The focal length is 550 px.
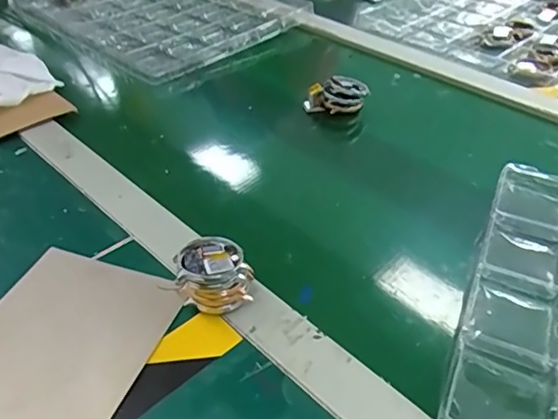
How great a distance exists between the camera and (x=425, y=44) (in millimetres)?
772

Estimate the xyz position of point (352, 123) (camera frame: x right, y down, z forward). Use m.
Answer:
(0.086, -0.100, 0.641)

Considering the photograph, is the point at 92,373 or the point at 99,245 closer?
the point at 92,373

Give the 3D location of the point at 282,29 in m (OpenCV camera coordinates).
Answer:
(0.005, -0.265, 0.805)

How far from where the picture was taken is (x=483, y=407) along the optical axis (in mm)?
332

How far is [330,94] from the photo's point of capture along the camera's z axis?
0.615 metres

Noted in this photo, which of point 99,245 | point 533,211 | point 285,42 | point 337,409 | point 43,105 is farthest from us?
point 285,42

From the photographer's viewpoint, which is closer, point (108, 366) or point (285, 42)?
point (108, 366)

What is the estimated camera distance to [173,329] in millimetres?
384

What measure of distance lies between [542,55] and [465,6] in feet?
0.715

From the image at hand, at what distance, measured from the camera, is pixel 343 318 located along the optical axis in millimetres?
408

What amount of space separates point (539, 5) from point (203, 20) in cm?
52.1

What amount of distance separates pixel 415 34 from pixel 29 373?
67.2 cm

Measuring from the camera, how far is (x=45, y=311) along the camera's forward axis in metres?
0.390

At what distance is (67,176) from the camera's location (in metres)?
0.521

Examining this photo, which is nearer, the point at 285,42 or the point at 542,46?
the point at 542,46

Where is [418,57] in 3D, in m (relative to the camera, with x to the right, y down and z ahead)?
(0.188, -0.205, 0.741)

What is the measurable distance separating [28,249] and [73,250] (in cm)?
3.5

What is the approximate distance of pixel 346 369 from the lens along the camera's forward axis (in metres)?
0.354

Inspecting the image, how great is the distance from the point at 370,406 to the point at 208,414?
0.326 feet

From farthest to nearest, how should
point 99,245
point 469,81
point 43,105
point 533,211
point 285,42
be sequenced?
point 285,42 > point 469,81 > point 43,105 > point 533,211 > point 99,245

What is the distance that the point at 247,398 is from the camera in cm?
34.1

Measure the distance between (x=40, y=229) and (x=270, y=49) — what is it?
1.573 feet
